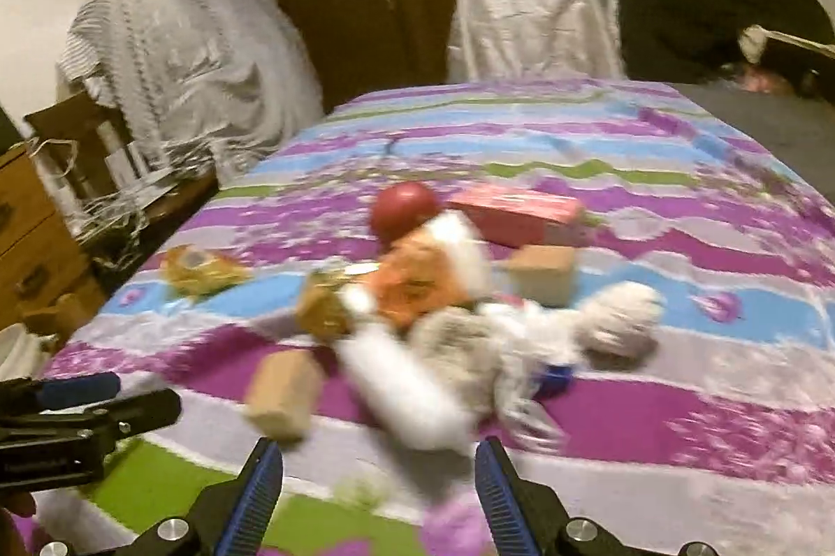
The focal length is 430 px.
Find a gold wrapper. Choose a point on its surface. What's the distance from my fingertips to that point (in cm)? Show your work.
Where the fingertips would meet: pixel (380, 456), depth ≈ 12.9 cm
Gold wrapper: pixel (198, 274), depth ≈ 39.5 cm
Ahead = object depth − fingertip depth = 39.5 − 12.9 = 26.6 cm
Right of the fingertips ≈ -17.7 cm
Down from the fingertips ≈ -9.9 cm
Straight-line distance = √(ahead² + right² + down²) = √(26.6² + (-17.7)² + (-9.9)²) = 33.4 cm
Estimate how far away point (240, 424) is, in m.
0.256
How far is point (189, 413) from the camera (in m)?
0.271
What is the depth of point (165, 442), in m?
0.255
